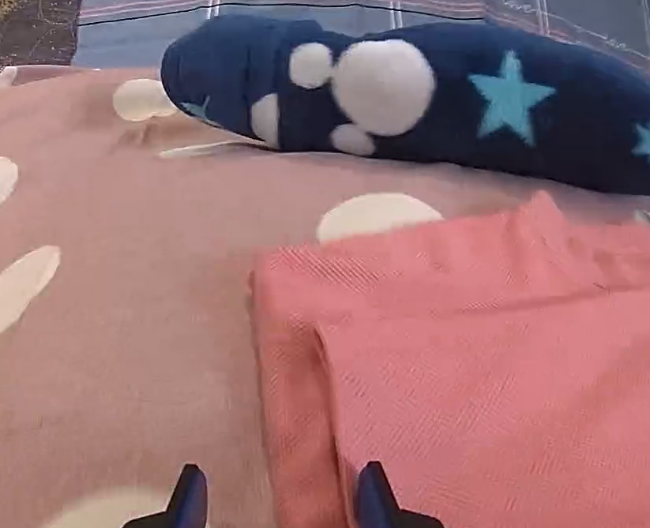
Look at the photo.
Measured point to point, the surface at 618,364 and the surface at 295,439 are 13 centimeters apart.
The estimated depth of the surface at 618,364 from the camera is 17 centimeters.
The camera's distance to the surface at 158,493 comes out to 12 centimeters.
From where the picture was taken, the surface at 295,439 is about 13 centimeters away.
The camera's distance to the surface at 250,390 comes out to 15 centimeters.
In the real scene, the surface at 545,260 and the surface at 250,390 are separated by 15 centimeters, point to point.
